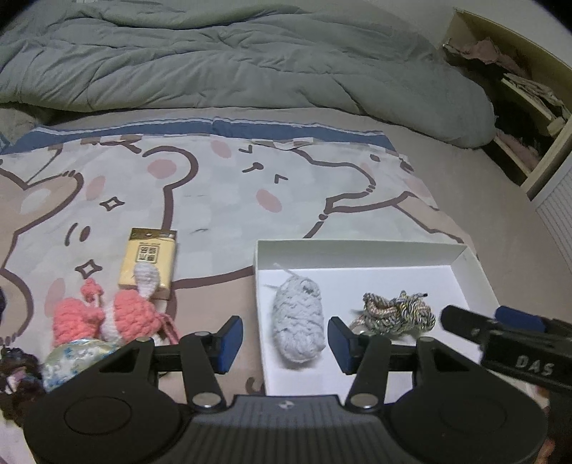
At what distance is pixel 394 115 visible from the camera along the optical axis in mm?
659

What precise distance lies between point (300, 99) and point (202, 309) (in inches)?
22.55

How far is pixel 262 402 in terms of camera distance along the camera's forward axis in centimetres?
6.1

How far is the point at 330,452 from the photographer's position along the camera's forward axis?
0.144 feet

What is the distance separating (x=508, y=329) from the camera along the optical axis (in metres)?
0.10

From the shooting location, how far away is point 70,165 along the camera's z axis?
30.4cm

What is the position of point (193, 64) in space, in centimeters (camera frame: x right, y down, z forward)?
(-21.1, -45.0, 45.9)

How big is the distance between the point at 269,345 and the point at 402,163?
18.28 inches

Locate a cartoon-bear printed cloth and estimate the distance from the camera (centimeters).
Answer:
(214, 186), 35.4 centimeters

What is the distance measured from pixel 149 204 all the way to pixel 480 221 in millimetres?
677

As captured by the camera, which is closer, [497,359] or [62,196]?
[497,359]

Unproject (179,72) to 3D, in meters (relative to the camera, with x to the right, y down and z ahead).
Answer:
(-0.239, -0.420, 0.451)

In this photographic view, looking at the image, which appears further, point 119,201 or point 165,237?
point 119,201

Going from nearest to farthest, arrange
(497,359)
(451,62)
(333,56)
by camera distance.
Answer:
(497,359)
(333,56)
(451,62)

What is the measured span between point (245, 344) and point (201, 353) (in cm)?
16.5

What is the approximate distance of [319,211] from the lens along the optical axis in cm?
37.6

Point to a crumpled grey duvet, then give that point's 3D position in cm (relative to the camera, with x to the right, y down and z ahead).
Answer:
[232,56], at (-13.1, -49.9, 50.0)

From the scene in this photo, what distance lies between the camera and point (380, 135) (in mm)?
581

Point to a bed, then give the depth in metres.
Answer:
(447, 186), 0.556 metres

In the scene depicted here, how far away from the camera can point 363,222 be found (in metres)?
0.38
